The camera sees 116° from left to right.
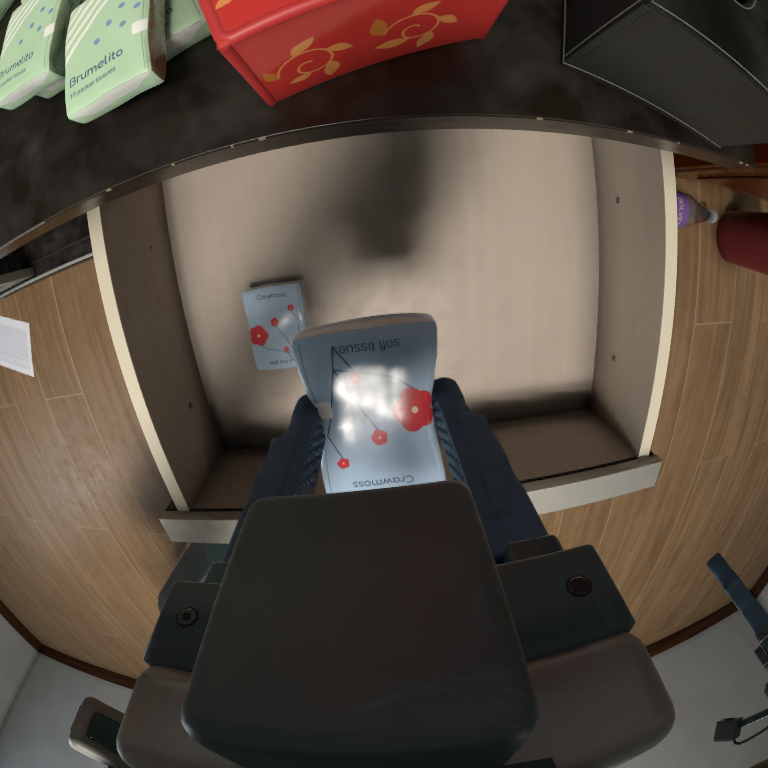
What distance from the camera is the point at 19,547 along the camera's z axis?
97.8 centimetres

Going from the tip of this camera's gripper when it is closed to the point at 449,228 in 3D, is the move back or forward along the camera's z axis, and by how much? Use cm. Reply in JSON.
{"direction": "forward", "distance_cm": 16.0}

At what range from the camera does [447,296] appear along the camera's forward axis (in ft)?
1.161

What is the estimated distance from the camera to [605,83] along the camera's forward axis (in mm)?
144

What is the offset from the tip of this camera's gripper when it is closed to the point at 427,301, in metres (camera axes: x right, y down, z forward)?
(0.044, -0.088, 0.187)

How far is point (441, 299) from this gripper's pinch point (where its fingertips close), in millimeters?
215

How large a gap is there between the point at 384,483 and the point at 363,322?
7.3cm

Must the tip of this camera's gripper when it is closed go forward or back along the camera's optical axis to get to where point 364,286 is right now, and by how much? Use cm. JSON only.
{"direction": "forward", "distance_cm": 18.0}

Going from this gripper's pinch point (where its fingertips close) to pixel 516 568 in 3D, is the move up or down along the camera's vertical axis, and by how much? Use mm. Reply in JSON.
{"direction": "down", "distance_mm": 23}

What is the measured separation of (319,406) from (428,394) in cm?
4.4

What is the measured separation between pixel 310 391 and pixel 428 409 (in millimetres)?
48

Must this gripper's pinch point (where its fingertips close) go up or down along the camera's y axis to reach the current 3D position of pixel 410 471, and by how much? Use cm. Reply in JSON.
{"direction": "down", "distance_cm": 3.1}

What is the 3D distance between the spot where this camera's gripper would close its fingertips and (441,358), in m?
0.221

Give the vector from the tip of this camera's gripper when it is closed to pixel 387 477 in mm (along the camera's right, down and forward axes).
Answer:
(4, 34, -2)

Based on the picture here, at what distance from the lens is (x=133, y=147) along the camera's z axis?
0.509 ft

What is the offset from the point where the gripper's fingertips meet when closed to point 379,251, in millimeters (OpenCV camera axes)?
(-2, -131, 168)

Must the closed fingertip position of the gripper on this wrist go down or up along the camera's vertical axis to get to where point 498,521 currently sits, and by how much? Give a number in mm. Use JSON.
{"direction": "down", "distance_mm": 23}

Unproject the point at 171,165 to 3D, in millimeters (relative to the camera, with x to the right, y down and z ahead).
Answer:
(-119, -122, 163)

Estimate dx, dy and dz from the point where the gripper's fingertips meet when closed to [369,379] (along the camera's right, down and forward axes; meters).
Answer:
(-0.003, -0.010, -0.022)

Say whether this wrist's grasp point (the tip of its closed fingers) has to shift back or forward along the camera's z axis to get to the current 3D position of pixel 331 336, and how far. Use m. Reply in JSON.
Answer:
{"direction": "back", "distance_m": 0.029}
